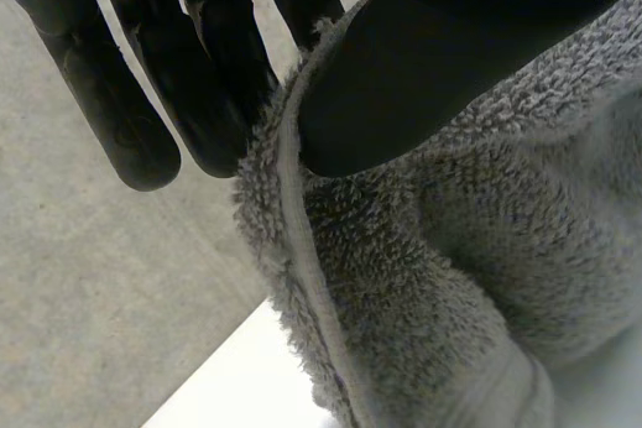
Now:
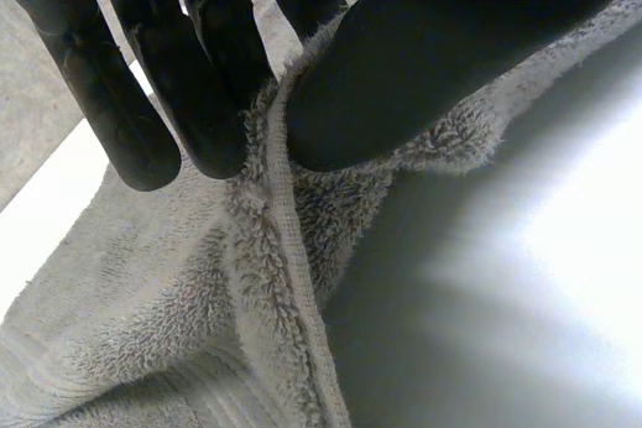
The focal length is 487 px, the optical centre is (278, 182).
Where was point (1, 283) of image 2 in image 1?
out of view
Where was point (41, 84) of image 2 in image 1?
[211, 292]
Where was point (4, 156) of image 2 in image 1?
[169, 356]
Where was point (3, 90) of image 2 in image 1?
[180, 297]
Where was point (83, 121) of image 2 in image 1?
[240, 329]
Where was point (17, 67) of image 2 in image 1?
[196, 277]
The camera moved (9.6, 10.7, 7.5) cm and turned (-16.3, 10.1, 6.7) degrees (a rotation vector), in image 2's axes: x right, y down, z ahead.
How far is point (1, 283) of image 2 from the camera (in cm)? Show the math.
In image 1: out of view, so can't triangulate
Depth by eye ≈ 51.2 cm
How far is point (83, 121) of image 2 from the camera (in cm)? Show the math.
In image 1: (240, 329)
Lens distortion: small
With the camera's turn undone = (240, 329) rotated by (16.3, -10.1, -6.7) degrees = (164, 196)
Disparity in x = 164 - 83 = 81 px
Pixels from centre = 164 - 278 = -114 px
Depth = (focal length · move right - pixels from centre · move ahead) / disparity = (487 · 9.6 - (-114) · 7.5) / 81 = (4675.2 - (-855)) / 81 = 5530.2 / 81 = 68.3 cm
